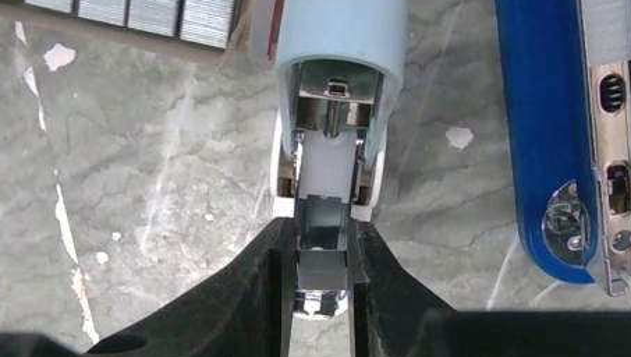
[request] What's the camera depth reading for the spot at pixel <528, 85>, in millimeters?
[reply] Around 155 mm
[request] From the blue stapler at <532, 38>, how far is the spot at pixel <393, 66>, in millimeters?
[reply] Around 69 mm
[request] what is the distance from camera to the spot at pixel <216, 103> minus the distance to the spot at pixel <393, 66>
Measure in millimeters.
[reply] Around 72 mm
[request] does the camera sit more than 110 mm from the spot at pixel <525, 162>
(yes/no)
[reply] Yes
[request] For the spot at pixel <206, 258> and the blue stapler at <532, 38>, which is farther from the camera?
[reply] The spot at pixel <206, 258>
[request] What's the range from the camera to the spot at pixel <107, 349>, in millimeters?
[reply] Around 76 mm
